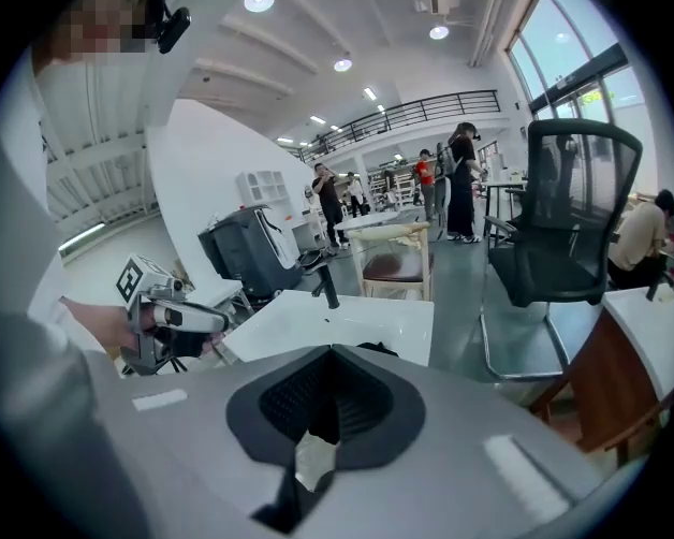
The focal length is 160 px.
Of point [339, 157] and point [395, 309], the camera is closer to point [395, 309].
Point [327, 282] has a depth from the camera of 0.58 m.
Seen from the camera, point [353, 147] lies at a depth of 4.77 m.
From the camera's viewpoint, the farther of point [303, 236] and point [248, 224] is point [303, 236].
